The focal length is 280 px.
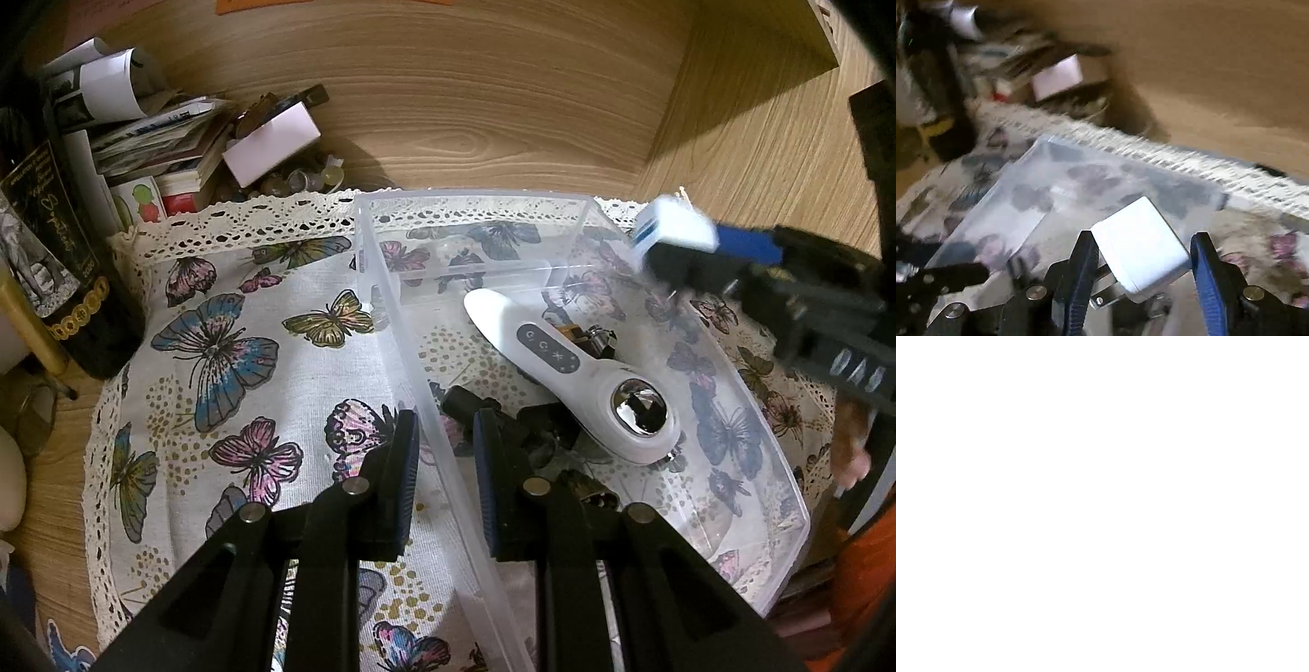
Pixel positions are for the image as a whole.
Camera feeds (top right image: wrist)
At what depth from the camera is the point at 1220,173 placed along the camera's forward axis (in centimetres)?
27.9

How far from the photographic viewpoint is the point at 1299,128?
278mm

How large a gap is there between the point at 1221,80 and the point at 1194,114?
0.207ft

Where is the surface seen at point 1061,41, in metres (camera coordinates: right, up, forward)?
(-0.063, 0.182, 0.376)

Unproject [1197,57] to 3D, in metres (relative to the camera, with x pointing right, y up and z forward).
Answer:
(0.108, 0.132, 0.300)

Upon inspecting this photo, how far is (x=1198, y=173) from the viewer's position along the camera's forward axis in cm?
28.8

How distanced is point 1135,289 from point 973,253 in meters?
0.153

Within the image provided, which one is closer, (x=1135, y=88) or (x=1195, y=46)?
(x=1195, y=46)

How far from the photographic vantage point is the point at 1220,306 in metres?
0.068

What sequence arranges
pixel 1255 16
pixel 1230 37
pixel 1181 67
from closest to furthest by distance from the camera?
pixel 1255 16 → pixel 1230 37 → pixel 1181 67

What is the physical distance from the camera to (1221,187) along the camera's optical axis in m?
0.278

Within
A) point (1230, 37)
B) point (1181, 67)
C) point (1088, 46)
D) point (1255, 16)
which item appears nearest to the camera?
point (1255, 16)

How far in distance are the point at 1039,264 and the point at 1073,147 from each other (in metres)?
0.147

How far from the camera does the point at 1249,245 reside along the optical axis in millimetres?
228

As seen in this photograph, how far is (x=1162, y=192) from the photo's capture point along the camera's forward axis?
281 mm

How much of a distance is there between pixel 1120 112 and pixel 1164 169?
5.15 inches

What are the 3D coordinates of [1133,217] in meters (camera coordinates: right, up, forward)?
(0.013, -0.021, 0.120)

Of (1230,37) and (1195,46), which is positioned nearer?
(1230,37)

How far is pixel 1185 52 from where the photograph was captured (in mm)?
303

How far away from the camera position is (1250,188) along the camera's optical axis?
265 mm

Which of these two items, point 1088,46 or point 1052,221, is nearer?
point 1052,221

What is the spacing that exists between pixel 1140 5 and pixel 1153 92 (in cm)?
11.7

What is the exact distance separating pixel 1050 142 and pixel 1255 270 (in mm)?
220
